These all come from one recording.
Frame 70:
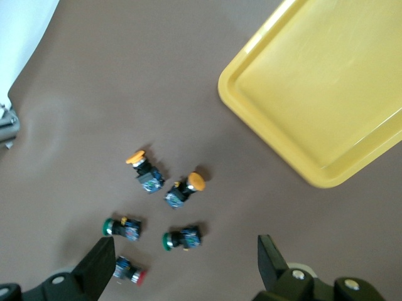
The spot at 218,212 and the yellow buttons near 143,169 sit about 17.2 centimeters from each other.
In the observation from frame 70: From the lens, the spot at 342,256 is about 46.7 centimeters away.
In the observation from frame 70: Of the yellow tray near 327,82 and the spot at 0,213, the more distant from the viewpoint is the spot at 0,213.
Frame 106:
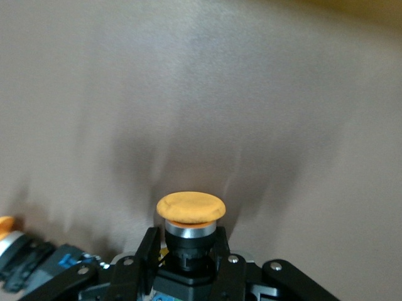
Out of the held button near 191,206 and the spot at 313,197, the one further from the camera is the spot at 313,197.
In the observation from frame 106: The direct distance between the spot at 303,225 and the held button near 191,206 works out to 7.9 centimeters.
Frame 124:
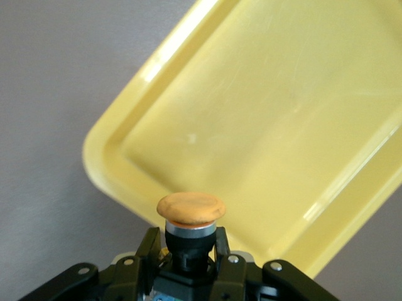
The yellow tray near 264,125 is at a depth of 23.6 centimeters.
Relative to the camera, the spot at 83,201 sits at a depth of 22.2 centimeters.
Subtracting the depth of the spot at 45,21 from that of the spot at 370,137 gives 7.7 centimeters.
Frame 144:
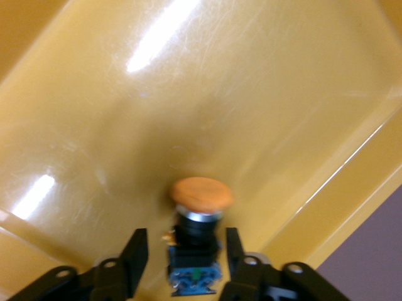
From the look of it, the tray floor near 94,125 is 15.4 centimeters from the camera.
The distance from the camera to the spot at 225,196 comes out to 15.5 centimeters.
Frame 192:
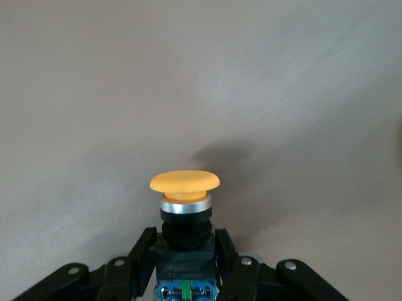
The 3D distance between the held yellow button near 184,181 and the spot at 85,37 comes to 13.3 centimeters.
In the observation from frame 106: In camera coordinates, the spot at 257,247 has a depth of 16.3 centimeters.
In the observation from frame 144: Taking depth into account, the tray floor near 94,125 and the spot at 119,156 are 2.5 centimeters apart.
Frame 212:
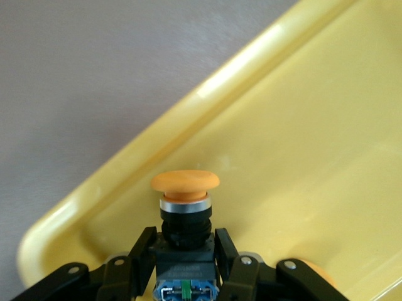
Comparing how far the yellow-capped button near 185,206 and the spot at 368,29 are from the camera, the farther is the spot at 368,29.
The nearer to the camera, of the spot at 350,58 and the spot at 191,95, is the spot at 191,95.
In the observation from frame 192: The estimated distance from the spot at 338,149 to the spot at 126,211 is 16.0 centimeters.
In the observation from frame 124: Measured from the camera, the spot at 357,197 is 25.7 centimeters away.
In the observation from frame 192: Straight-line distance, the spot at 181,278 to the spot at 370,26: 19.5 centimeters.
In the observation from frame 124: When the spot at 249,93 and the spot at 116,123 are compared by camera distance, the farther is the spot at 249,93.
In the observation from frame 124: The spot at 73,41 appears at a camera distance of 19.1 centimeters.
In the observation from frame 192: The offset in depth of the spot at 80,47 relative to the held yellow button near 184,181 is 4.5 centimeters.
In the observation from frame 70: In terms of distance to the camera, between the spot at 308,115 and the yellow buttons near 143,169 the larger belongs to the yellow buttons near 143,169.
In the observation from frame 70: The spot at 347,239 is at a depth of 45.3 centimeters.
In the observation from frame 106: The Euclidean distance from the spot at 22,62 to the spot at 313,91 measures 17.6 centimeters.
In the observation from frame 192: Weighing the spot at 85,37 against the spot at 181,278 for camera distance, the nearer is the spot at 181,278.
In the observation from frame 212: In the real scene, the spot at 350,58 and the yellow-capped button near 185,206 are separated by 15.0 centimeters, point to point.
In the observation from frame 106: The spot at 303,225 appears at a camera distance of 16.0 centimeters.
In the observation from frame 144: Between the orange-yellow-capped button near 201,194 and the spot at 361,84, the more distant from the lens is the spot at 361,84.
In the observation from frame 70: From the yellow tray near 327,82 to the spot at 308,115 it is 5.5 centimeters.
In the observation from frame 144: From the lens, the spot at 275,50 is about 16.1 centimeters away.
